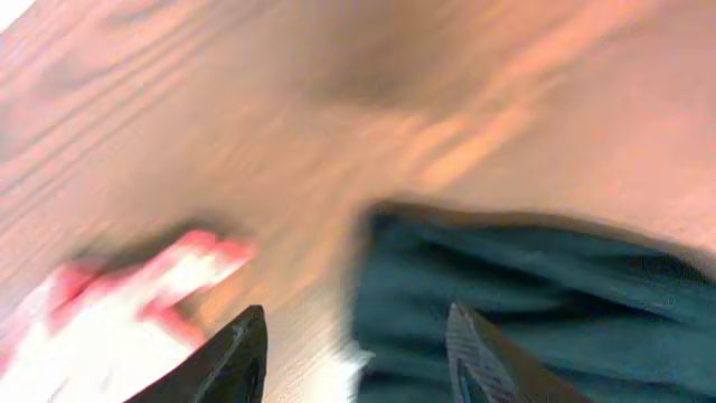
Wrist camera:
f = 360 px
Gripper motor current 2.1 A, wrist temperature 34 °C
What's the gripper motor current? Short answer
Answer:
2.1 A
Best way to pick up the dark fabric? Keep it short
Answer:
Pinch a raised fold, lift gently
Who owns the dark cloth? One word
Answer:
Unknown
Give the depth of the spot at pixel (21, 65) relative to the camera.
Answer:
Around 0.320 metres.
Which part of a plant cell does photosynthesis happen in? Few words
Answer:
In the chloroplasts
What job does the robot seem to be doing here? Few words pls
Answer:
Handling cloth items on a table
